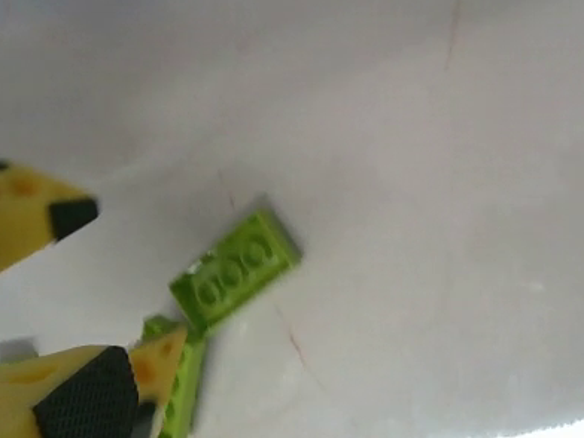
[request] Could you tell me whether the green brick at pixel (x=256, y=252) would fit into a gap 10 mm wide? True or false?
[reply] false
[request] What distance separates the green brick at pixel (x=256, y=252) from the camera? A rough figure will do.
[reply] 276 mm
